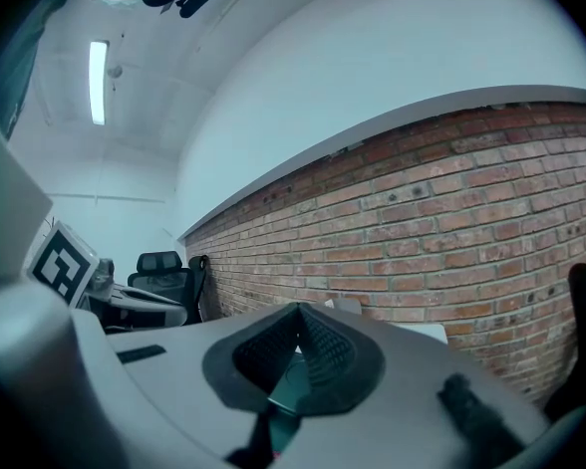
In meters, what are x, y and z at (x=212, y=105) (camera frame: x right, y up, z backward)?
(-0.988, 1.557, -1.360)

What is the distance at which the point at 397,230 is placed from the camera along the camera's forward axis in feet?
1.456

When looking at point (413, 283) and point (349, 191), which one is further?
point (349, 191)

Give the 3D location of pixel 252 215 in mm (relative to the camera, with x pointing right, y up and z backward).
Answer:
(-264, 123, -965)

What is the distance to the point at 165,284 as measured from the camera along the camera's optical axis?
1009 mm

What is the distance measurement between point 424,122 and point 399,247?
18.01 inches

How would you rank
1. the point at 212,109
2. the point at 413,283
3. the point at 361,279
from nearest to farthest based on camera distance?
the point at 413,283 → the point at 361,279 → the point at 212,109

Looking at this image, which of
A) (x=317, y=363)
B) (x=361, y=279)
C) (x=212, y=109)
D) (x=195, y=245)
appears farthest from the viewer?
(x=195, y=245)

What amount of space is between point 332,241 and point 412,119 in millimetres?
530

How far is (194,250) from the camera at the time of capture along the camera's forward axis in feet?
6.426

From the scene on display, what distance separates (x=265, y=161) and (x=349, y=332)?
28.47 inches

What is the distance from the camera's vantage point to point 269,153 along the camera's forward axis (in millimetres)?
639

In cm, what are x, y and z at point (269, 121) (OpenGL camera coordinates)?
(-12.2, 56.4, -64.6)

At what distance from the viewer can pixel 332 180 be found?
59.7 centimetres

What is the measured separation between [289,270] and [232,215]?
0.688m

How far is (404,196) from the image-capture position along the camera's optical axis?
16.68 inches

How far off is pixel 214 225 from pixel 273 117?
1.153 metres

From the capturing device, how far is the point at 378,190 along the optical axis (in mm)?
479

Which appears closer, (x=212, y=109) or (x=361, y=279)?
(x=361, y=279)

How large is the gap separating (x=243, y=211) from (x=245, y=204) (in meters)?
0.053

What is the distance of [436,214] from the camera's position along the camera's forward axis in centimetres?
36.0

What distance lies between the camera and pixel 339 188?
0.578 m

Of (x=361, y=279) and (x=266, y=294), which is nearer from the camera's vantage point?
(x=361, y=279)
